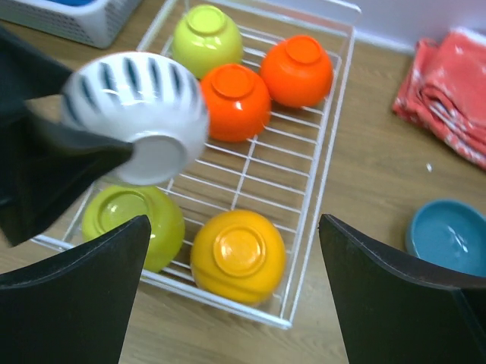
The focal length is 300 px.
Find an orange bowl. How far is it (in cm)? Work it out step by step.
Position in the image: (296, 70)
Edges: (282, 41), (314, 104)
Span in the image = sqrt((314 - 282)^2 + (104 - 41)^2) = 71 px
Actual span ≈ 9.8 cm
Depth = focal length * actual span / span in the image = 300 * 9.8 / 71 = 41.4 cm
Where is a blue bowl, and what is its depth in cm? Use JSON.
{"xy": [446, 234], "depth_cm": 40.8}
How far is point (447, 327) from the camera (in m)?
0.057
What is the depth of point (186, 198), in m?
0.418
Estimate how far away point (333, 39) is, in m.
0.551
